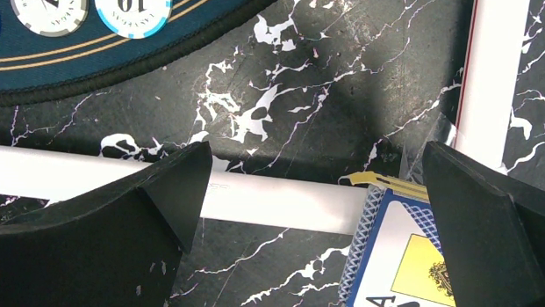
sideways move to the white pipe at (11, 171) = left by 160mm
remaining gripper advance to the white pipe at (11, 171) = 19mm
